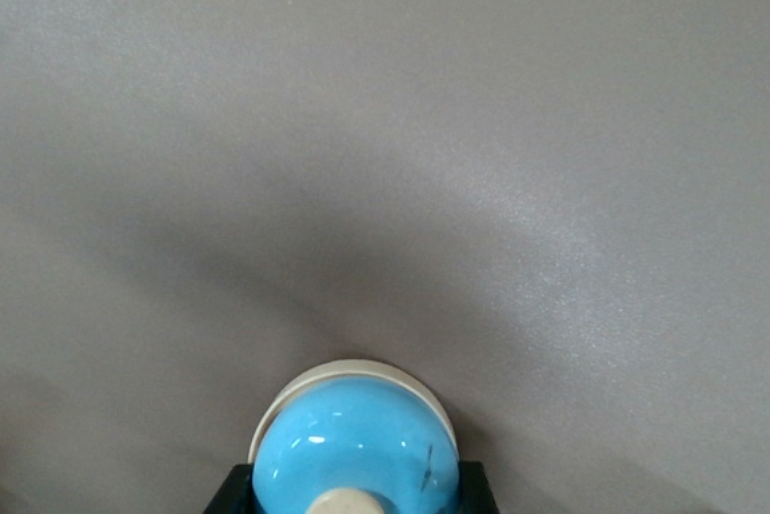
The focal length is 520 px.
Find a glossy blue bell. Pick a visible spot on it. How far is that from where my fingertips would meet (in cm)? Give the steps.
Where the fingertips would meet: at (357, 485), depth ≈ 16.4 cm
Glossy blue bell: at (356, 490), depth ≈ 12.0 cm
Forward = object depth - fingertip depth = 12.0 - 16.4 = -4.4 cm
Right of the fingertips ≈ 0.3 cm
Down from the fingertips ≈ -1.5 cm
Total distance = √(forward² + right² + down²) = √((-4.4)² + 0.3² + (-1.5)²) = 4.7 cm
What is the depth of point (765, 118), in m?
0.149
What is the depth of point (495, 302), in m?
0.160
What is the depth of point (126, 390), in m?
0.172
